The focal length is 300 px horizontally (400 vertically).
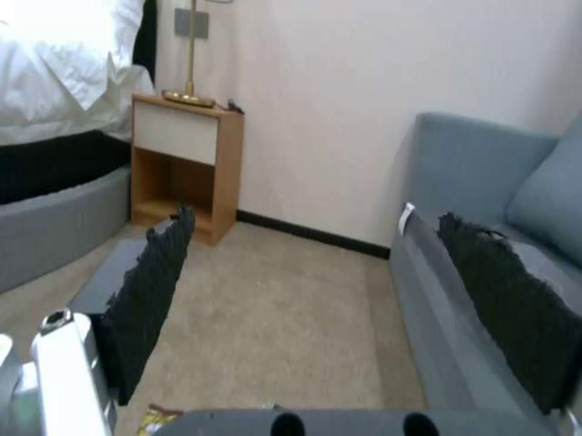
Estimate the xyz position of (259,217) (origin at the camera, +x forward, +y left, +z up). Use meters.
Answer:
(1.567, 0.174, 0.007)

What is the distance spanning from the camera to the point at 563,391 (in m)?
0.074

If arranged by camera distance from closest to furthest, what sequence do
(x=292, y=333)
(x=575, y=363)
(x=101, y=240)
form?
(x=575, y=363) → (x=292, y=333) → (x=101, y=240)

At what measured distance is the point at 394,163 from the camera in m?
1.418

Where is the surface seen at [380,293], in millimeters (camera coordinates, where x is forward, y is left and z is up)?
(1207, -365, -230)

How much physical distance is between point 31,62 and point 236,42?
83.4cm

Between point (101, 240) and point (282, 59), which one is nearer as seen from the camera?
point (101, 240)

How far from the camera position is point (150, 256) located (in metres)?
0.088

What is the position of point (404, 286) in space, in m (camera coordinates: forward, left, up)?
(1.076, -0.412, -0.185)

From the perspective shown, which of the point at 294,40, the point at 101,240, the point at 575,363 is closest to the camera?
the point at 575,363

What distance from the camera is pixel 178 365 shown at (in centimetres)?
73.5

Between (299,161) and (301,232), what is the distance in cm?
28.0

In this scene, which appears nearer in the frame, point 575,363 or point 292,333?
point 575,363

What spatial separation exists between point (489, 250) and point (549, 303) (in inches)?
0.81

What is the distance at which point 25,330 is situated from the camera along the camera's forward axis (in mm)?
729

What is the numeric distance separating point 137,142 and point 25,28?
442 mm

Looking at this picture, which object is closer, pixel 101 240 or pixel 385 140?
pixel 101 240

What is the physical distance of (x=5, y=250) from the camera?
802mm

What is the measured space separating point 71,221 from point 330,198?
107.1 centimetres

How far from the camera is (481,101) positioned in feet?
4.291

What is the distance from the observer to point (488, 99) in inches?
51.25

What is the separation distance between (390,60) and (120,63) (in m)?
1.178

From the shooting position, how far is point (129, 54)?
1.292 metres
